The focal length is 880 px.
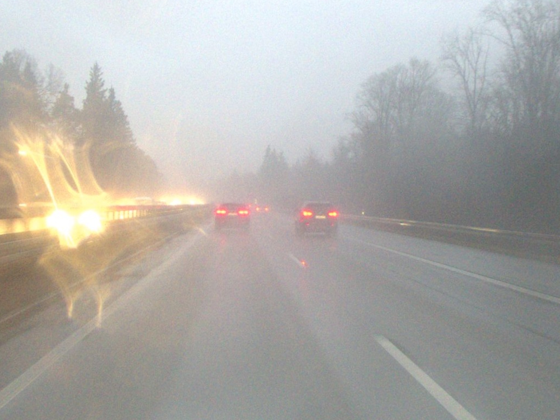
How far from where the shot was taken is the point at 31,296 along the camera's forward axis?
12.0 metres

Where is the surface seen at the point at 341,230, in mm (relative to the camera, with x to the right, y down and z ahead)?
(2902, 944, 41968)

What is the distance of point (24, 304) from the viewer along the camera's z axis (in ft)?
38.3

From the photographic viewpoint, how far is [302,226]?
42.1 m

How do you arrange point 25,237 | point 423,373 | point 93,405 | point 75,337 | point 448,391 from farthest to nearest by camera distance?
point 25,237 → point 75,337 → point 423,373 → point 448,391 → point 93,405

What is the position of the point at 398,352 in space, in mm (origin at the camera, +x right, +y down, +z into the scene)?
(1252, 1435, 9366)

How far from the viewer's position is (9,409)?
654 centimetres

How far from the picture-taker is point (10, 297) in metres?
11.8

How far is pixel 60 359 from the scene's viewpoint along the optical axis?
8.61 metres

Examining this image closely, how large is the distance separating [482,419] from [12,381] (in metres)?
3.92

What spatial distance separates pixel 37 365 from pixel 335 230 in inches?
1348

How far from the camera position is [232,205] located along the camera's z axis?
46.0 m

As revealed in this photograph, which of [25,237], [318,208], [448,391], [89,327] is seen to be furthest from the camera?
[318,208]

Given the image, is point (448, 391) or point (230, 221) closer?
point (448, 391)

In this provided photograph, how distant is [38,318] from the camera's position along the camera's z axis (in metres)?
11.3

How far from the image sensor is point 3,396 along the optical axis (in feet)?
22.7

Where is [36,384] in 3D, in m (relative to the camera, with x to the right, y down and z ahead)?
(-2.05, 1.40, 7.40)

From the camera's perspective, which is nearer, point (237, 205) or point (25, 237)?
point (25, 237)

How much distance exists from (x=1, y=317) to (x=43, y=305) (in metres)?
1.42

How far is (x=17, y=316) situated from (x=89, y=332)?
4.12ft

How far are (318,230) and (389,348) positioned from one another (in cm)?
3246

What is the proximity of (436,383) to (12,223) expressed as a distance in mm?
9983
